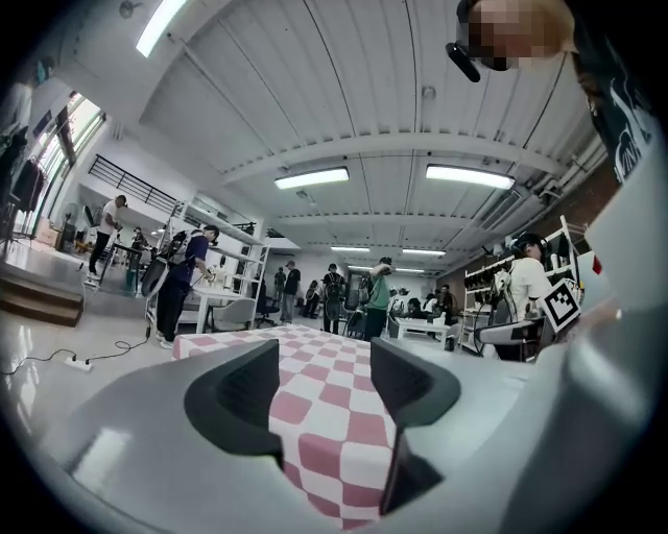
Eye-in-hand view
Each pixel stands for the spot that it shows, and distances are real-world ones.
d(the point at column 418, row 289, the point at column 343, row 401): 20 ft.
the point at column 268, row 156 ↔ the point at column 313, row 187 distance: 3 ft.
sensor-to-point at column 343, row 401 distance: 1 ft.
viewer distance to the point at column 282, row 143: 6 ft.
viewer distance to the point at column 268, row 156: 7 ft.
